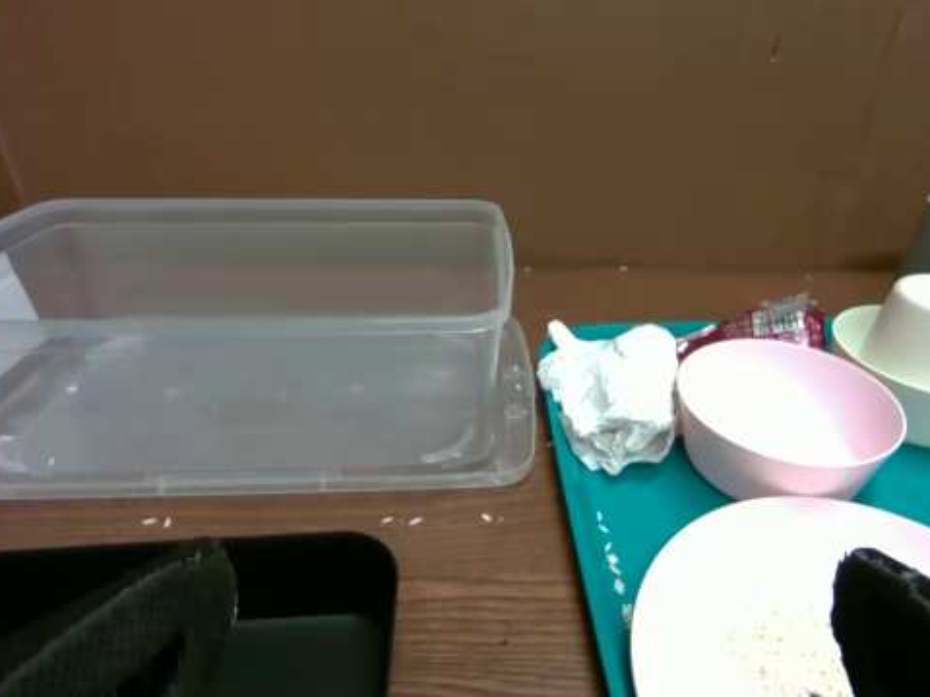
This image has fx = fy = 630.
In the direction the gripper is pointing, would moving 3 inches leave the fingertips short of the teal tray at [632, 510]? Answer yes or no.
yes
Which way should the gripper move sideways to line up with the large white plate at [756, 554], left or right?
right
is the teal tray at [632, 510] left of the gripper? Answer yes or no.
no
